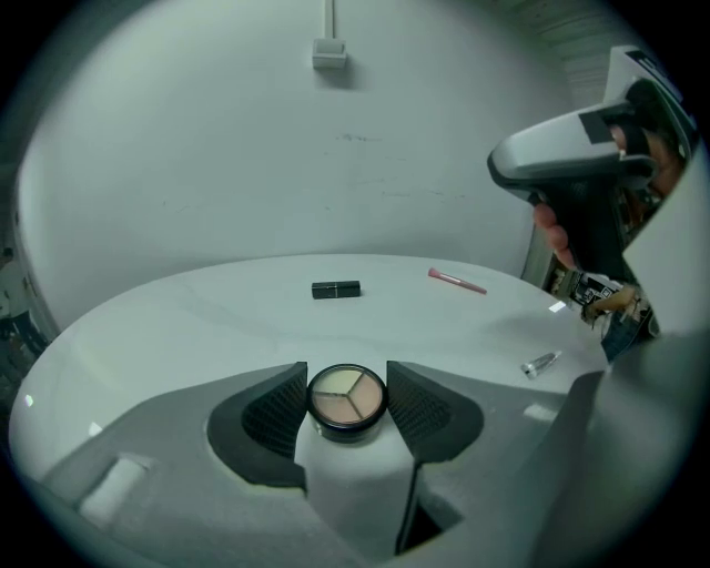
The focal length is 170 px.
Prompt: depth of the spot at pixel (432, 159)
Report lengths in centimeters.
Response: About 41.8 cm.

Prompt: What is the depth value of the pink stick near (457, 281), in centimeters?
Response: Its depth is about 29.2 cm.

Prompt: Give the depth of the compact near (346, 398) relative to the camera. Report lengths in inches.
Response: Depth: 3.5 in.

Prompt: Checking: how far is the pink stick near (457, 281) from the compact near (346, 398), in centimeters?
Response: I'd say 29.8 cm.

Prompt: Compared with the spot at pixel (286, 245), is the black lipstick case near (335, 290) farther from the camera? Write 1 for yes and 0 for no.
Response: 0

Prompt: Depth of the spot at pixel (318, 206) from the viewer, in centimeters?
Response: The camera is 42.4 cm from the spot at pixel (318, 206).

